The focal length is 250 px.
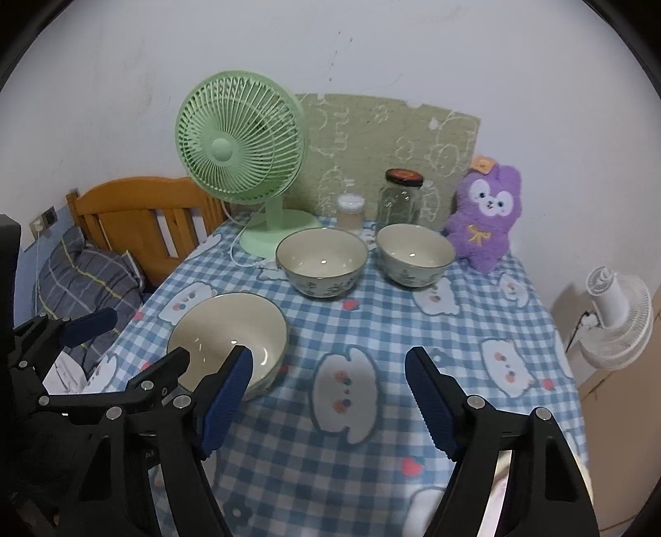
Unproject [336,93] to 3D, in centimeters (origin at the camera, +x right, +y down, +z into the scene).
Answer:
(1.6, -37.4, 39.6)

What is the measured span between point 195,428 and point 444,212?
1.890ft

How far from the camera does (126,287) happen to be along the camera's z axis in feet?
2.263

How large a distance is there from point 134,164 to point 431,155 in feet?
2.720

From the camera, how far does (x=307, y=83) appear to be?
15.31 inches

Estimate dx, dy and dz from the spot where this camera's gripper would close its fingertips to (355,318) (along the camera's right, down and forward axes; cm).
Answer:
(3.6, 1.0, 21.7)

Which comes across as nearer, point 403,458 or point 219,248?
point 403,458

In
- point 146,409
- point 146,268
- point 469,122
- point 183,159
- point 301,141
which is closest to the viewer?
point 146,409

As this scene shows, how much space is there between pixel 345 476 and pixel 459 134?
575mm

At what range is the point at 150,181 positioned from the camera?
1.822ft

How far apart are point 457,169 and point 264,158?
0.388 meters

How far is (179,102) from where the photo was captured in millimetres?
428

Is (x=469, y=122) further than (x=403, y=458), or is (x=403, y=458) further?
(x=469, y=122)

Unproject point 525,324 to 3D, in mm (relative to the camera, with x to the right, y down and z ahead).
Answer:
(332, 69, 331)

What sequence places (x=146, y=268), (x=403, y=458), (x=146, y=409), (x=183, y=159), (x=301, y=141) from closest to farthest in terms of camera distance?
(x=146, y=409), (x=403, y=458), (x=301, y=141), (x=183, y=159), (x=146, y=268)

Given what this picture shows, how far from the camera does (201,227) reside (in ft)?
2.179

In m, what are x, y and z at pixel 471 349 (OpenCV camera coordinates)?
(0.196, 0.089, 0.302)

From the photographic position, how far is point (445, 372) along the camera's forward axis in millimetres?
276

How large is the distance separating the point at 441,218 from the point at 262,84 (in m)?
0.451

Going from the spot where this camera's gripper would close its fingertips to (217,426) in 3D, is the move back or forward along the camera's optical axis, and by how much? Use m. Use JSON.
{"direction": "back", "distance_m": 0.061}

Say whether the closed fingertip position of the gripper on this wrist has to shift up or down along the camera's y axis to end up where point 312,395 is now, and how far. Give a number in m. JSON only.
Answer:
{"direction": "down", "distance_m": 0.085}

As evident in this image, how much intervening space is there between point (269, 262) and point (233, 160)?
18.3 centimetres

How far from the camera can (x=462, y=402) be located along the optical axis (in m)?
0.072

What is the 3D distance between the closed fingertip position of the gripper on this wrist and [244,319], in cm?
17.0

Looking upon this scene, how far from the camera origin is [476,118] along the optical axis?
0.361 meters

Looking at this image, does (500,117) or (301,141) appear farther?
(500,117)

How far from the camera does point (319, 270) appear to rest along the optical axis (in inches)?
15.22
